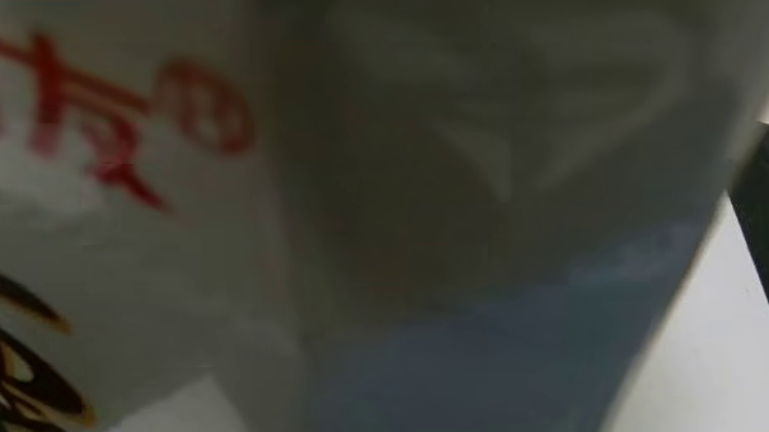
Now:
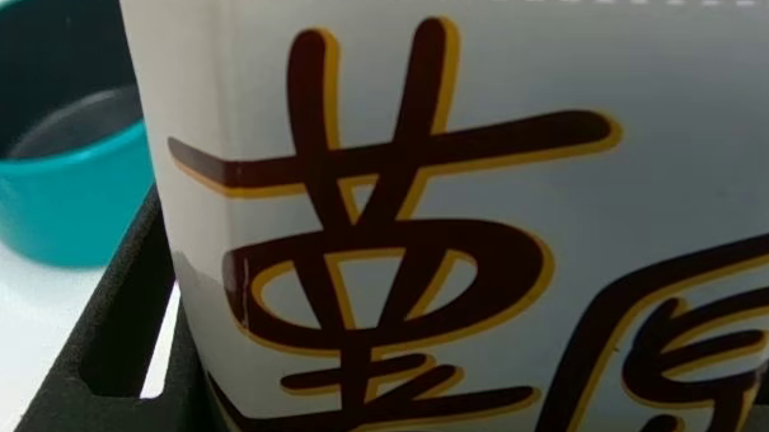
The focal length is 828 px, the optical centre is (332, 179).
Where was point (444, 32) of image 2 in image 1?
moved
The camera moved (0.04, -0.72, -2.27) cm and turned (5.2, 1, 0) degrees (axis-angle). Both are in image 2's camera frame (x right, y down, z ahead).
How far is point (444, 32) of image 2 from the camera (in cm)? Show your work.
Match in image 1: it moved, so can't triangulate
Depth ≈ 5.6 cm
